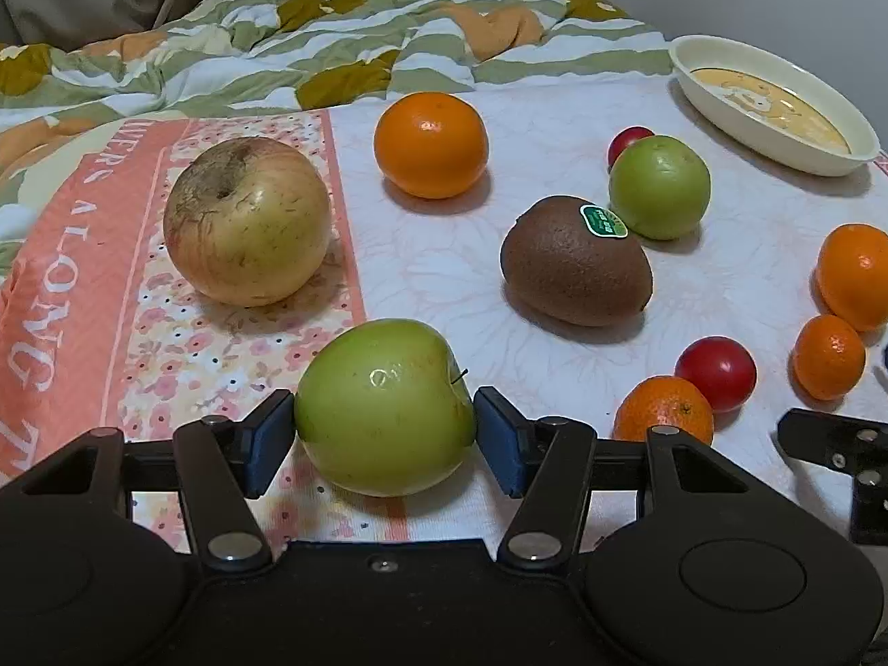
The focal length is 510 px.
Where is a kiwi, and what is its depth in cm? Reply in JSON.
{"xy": [572, 260], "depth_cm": 18.0}
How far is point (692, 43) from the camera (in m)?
0.35
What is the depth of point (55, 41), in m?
1.03
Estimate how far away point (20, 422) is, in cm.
17.1
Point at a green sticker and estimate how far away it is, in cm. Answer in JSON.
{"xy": [602, 220], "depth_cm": 18.5}
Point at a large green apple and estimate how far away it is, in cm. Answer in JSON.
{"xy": [383, 407], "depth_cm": 12.9}
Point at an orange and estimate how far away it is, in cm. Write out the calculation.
Pixel: (428, 137)
Edges: (374, 145), (488, 145)
Span in pixels = 488 - 374 = 114 px
Physical span: about 5.7 cm
Depth = focal length * physical span / span in pixels = 510 * 5.7 / 114 = 25.5 cm
